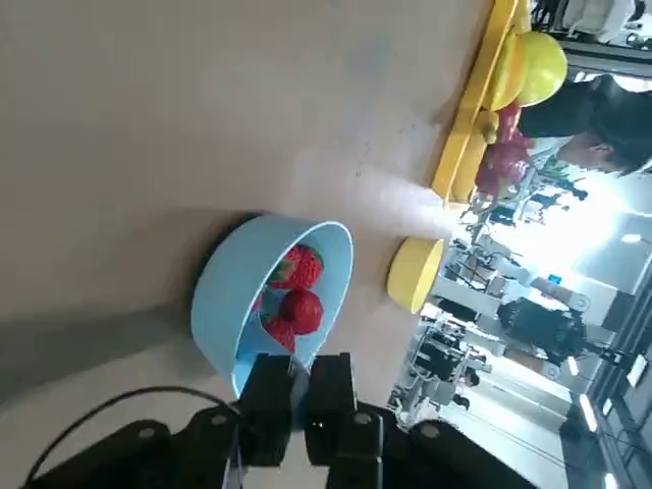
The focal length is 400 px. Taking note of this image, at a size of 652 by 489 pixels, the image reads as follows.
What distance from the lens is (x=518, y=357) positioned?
2.326 m

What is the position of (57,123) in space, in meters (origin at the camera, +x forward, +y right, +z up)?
(0.131, -0.091, 0.042)

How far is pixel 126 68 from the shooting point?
0.144 m

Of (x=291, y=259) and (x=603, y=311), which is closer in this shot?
(x=291, y=259)

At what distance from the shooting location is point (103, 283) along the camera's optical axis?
168 mm

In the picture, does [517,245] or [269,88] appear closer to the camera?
[269,88]

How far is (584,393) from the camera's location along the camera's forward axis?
6.089m

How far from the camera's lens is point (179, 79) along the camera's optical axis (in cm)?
16.5

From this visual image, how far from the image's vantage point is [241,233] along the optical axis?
0.215 m

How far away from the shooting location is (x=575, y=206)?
19.295ft

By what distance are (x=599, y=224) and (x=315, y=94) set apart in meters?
6.904

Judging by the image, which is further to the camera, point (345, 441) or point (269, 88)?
point (269, 88)

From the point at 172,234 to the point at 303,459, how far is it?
0.453 metres

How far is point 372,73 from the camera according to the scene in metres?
0.310

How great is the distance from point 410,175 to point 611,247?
6.767m

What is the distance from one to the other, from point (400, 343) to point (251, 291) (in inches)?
29.06

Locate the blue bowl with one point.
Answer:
(266, 295)

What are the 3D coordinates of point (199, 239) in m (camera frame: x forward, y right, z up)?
(0.209, -0.069, 0.005)
